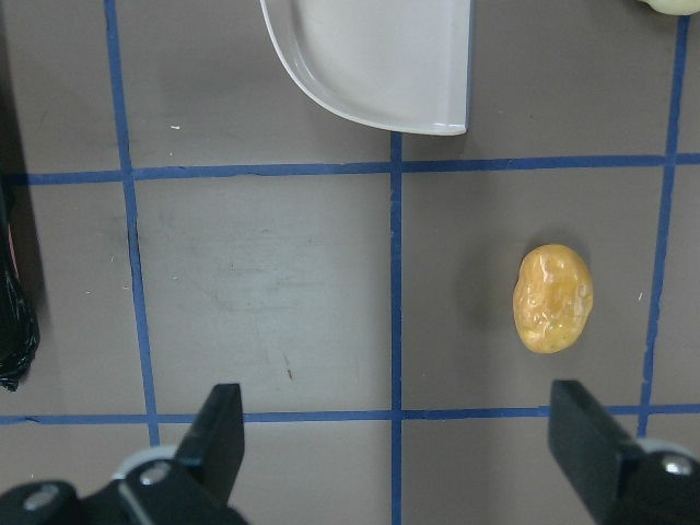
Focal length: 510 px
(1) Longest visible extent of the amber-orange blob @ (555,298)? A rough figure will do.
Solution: 4 inches.
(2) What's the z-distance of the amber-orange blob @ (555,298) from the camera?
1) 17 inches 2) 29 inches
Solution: 1
